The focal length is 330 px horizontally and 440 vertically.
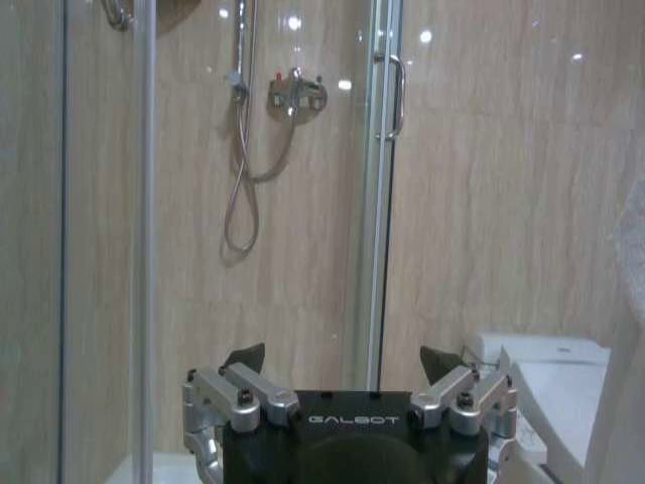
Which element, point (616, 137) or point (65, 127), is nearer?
point (65, 127)

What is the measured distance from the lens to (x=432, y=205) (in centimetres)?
125.4

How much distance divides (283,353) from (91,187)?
908mm

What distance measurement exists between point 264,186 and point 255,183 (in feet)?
0.113

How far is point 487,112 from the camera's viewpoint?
1260 millimetres

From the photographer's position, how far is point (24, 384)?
2.545 ft

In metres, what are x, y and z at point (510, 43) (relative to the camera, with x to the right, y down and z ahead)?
(0.693, -0.574, 1.249)

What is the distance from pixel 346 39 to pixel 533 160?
0.806m

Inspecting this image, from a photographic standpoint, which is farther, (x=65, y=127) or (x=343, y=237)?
(x=343, y=237)

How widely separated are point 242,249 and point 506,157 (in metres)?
1.046

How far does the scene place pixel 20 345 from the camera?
0.774 metres

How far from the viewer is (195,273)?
120.9cm

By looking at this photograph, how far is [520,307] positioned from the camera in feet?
4.197

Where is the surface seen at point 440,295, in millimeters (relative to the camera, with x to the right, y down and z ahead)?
(430, 149, 1260)

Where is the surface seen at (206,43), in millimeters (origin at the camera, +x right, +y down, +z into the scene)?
(-448, -546, 1185)

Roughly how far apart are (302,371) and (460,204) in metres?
0.770

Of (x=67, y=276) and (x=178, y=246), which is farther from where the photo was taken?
(x=178, y=246)

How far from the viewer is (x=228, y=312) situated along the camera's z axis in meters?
1.220

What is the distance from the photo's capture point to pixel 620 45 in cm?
126.2

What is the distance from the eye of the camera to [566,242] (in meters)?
1.290

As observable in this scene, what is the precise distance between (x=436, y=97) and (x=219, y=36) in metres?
0.827
